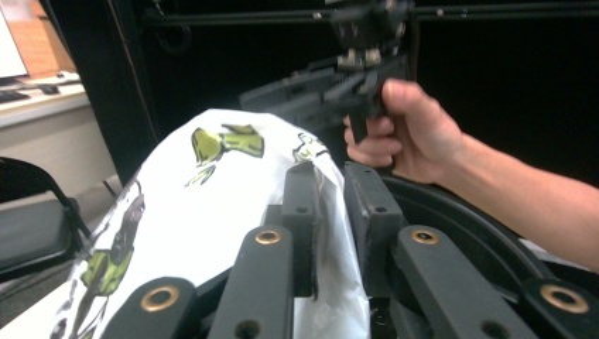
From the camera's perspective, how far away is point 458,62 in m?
1.039

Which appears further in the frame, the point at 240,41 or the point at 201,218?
the point at 240,41

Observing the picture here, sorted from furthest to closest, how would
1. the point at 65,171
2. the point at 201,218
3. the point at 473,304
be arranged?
the point at 65,171 > the point at 201,218 > the point at 473,304

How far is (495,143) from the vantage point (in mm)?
1123

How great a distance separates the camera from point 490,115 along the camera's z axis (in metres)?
1.081

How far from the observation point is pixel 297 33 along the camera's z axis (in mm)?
1164

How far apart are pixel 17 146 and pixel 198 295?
1.671m

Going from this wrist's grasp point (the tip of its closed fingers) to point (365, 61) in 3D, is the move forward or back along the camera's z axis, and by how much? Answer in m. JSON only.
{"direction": "forward", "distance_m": 0.134}

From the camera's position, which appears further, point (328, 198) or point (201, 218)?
point (201, 218)

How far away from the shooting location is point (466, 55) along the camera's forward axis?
1.021 metres

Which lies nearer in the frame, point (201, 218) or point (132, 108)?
point (201, 218)

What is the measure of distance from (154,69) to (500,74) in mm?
1426

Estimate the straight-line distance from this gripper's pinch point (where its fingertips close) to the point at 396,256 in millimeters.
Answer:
43

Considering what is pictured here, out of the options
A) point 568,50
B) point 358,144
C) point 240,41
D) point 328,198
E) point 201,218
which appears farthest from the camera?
point 240,41

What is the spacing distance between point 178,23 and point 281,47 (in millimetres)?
479

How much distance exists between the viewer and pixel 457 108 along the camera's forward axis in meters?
1.111

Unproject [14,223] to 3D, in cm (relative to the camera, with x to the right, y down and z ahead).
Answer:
(-98.7, 18.8, 105.3)

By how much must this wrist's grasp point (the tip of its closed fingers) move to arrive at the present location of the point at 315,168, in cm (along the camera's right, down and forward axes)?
(-0.4, -0.8, 0.1)

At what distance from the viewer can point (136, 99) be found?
4.657ft

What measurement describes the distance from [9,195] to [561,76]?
167.8 centimetres

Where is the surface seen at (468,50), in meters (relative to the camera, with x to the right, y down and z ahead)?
(0.559, -0.397, 1.012)

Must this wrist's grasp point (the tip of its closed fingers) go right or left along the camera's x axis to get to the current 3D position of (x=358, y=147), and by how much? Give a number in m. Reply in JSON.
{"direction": "right", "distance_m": 0.046}

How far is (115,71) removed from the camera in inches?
51.44

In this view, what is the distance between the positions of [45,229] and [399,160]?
47.71 inches

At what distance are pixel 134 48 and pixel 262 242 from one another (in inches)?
61.51

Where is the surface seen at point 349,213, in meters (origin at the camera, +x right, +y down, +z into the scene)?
(0.016, 0.014, 0.099)

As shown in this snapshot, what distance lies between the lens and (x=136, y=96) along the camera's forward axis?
141.6cm
